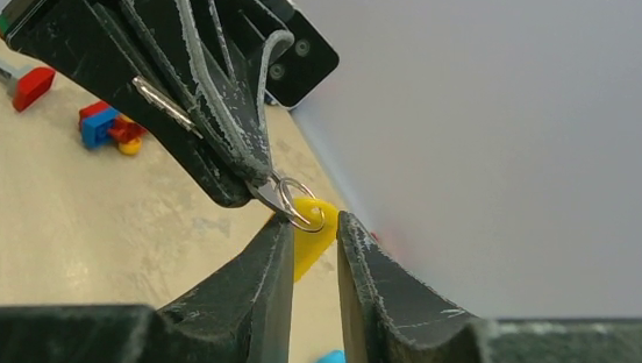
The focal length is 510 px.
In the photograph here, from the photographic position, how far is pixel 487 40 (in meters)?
0.693

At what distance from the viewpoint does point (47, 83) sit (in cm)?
61.6

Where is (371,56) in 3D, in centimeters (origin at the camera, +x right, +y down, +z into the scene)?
(8.4, -20.7, 82.9)

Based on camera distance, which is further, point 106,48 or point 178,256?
point 178,256

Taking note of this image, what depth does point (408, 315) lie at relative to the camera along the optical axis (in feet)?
0.249

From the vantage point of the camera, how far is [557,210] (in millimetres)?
648

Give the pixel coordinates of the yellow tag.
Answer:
(312, 239)

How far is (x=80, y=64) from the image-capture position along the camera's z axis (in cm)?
14.2

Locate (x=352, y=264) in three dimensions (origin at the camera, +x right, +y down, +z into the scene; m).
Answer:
(0.006, 0.016, 0.101)

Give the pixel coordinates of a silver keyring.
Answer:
[297,204]

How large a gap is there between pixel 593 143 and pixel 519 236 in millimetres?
155

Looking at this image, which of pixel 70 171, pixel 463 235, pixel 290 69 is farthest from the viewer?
pixel 463 235

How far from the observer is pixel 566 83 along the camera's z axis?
0.628 metres

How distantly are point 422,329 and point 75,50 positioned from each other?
126mm

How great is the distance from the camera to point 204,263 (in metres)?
0.616

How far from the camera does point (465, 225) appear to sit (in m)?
0.737

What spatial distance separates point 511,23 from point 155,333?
723 millimetres

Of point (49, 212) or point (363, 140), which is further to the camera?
point (363, 140)

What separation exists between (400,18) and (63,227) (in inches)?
22.10
